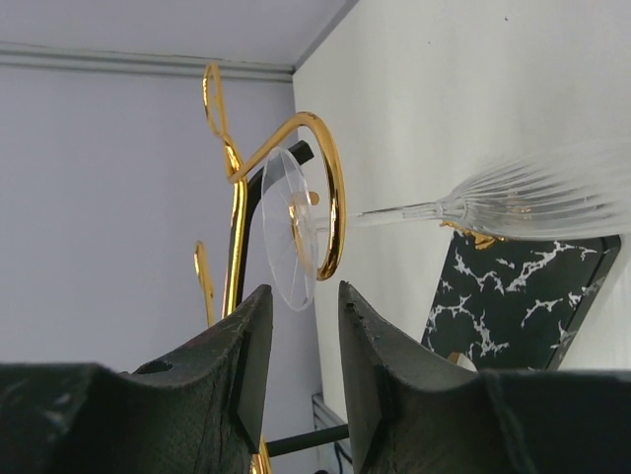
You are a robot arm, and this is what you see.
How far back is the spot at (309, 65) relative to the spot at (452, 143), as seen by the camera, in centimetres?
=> about 32cm
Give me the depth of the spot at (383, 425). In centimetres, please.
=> about 6cm
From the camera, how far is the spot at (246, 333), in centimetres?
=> about 9cm
